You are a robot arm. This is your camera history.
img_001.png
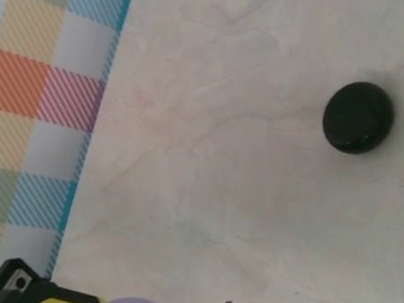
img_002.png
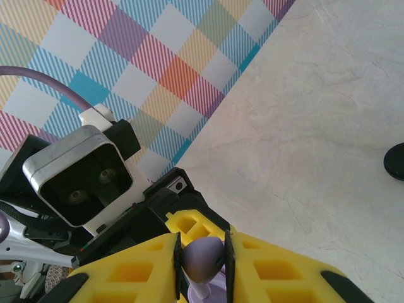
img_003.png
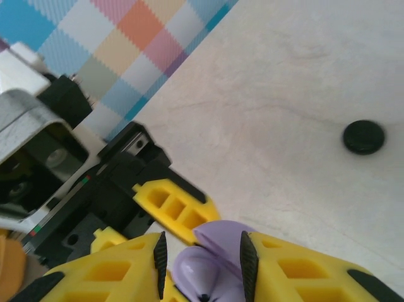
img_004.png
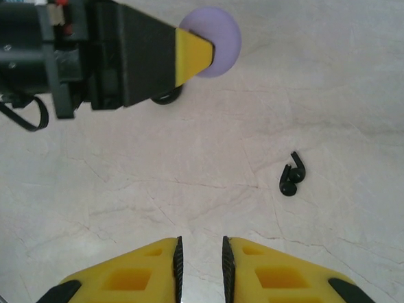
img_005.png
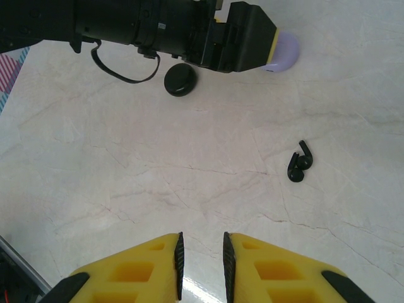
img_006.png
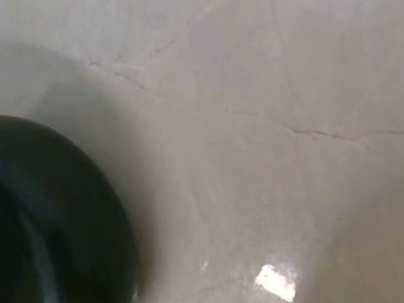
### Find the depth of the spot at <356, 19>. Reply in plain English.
The scene depth at the spot at <356, 19> is 73 mm.

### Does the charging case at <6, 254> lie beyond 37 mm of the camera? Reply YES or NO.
YES.

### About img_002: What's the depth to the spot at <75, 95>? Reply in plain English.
The spot at <75, 95> has a depth from the camera of 180 mm.

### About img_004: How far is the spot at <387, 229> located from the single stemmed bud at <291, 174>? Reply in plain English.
The distance of the spot at <387, 229> from the single stemmed bud at <291, 174> is about 93 mm.

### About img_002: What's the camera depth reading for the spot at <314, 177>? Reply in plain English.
From the lens, the spot at <314, 177> is about 382 mm away.

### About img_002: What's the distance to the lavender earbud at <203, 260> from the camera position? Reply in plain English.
The distance from the camera to the lavender earbud at <203, 260> comes out to 83 mm.

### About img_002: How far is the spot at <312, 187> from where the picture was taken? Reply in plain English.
As far as I can tell, the spot at <312, 187> is 377 mm from the camera.

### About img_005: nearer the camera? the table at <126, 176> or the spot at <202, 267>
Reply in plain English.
Depth-wise, of the table at <126, 176> and the spot at <202, 267>, the nearer is the spot at <202, 267>.

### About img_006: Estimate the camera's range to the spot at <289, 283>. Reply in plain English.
The spot at <289, 283> is at a depth of 87 mm.

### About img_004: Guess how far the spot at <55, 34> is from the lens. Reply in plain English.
As far as I can tell, the spot at <55, 34> is 134 mm from the camera.

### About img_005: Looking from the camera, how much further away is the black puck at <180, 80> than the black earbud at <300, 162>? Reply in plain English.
The range offset of the black puck at <180, 80> beyond the black earbud at <300, 162> is 80 mm.

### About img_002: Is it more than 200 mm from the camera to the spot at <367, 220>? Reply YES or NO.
YES.

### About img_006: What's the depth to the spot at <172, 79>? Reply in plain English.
The distance from the camera to the spot at <172, 79> is 91 mm.

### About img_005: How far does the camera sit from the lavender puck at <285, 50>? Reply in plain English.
The scene depth at the lavender puck at <285, 50> is 290 mm.

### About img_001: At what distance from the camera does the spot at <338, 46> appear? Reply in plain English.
Looking through the camera, the spot at <338, 46> is about 367 mm away.

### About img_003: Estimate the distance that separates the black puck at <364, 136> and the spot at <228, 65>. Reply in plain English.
As the crow flies, the black puck at <364, 136> to the spot at <228, 65> is 324 mm.

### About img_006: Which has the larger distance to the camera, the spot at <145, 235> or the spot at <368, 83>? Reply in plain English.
For the spot at <145, 235> versus the spot at <368, 83>, the deeper object is the spot at <145, 235>.

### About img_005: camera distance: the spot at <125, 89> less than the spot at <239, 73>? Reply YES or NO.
NO.

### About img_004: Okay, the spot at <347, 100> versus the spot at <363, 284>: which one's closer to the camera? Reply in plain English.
Between the spot at <347, 100> and the spot at <363, 284>, the one closer to the camera is the spot at <363, 284>.

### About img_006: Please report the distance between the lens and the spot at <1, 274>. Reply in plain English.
The depth of the spot at <1, 274> is 92 mm.

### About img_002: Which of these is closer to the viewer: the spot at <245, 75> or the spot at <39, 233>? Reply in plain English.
Of the spot at <245, 75> and the spot at <39, 233>, nearest the camera position is the spot at <39, 233>.

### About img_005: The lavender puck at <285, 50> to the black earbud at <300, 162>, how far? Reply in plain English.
The estimated distance from the black earbud at <300, 162> to the lavender puck at <285, 50> is 133 mm.

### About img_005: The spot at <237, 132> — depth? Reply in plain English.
The scene depth at the spot at <237, 132> is 312 mm.

